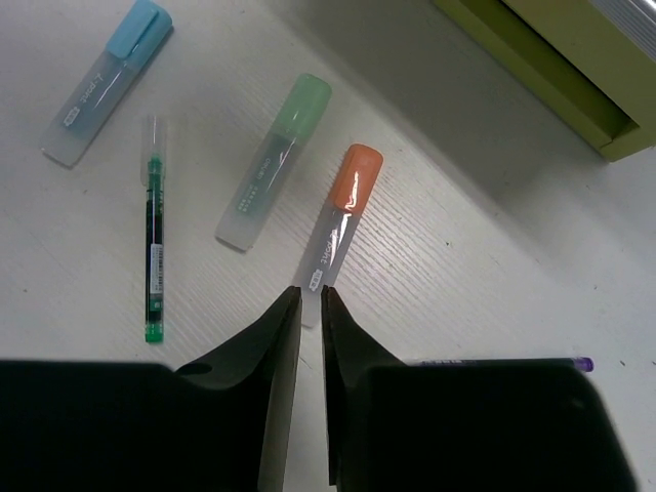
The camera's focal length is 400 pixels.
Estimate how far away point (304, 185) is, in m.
0.26
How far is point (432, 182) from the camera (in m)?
0.27
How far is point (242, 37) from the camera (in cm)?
26.8
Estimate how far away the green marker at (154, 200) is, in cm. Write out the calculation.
Actual size ~ 14.3 cm
Edges: (154, 116), (154, 341)
Size in the image = 341 - 116 = 225 px
Depth = focal length * actual size / size in the image = 400 * 14.3 / 225 = 25.4 cm
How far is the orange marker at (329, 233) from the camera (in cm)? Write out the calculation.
Actual size ~ 2.4 cm
Edges: (315, 227), (349, 241)
Size in the image = sqrt((349 - 315)**2 + (241 - 227)**2) = 37 px
Depth = focal length * actual size / size in the image = 400 * 2.4 / 37 = 25.9 cm
